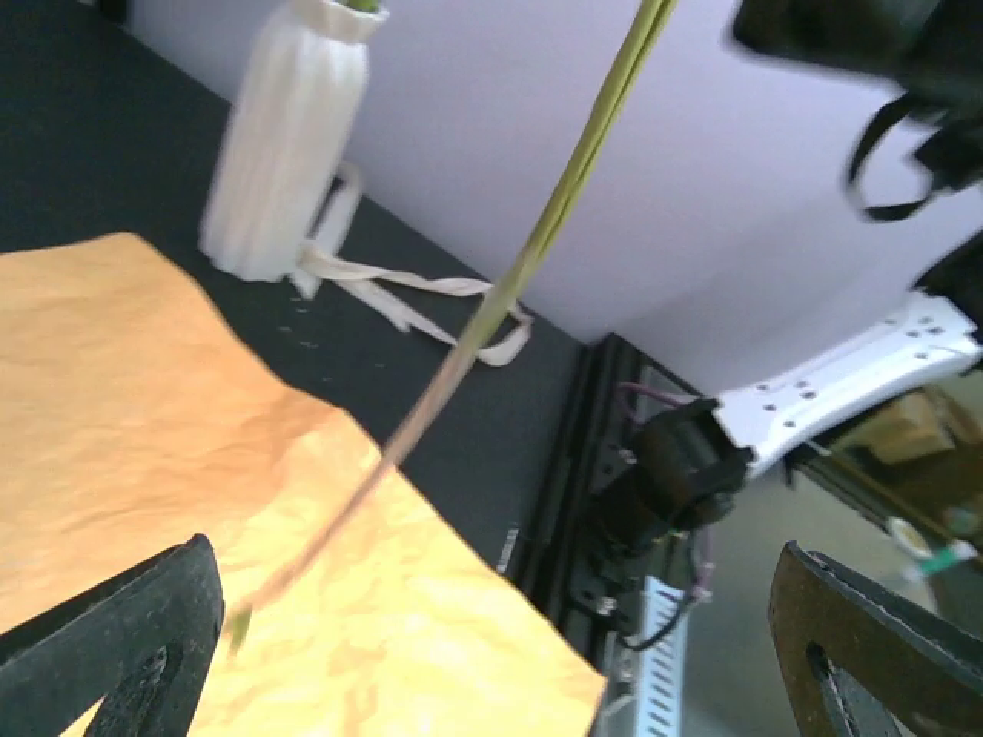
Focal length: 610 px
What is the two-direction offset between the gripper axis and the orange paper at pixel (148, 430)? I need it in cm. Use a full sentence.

To line the gripper up with the orange paper at pixel (148, 430) in its own frame, it should move 22.8cm to the left and 13.0cm down.

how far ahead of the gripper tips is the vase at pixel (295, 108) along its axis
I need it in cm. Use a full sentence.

For the fingertips to be even with the vase at pixel (295, 108), the arm must advance 38.1cm.

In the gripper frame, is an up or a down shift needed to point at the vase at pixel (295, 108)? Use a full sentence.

For pointing at the vase at pixel (295, 108), the required vertical shift in the end effector's frame is up.

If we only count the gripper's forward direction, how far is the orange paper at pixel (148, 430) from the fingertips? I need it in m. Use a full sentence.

Depth-wise, along the approach, the orange paper at pixel (148, 430) lies in front of the fingers by 0.257m.

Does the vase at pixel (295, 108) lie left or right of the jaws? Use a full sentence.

With the gripper as reference, the vase at pixel (295, 108) sits to the left.

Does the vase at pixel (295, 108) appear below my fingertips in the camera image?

No.

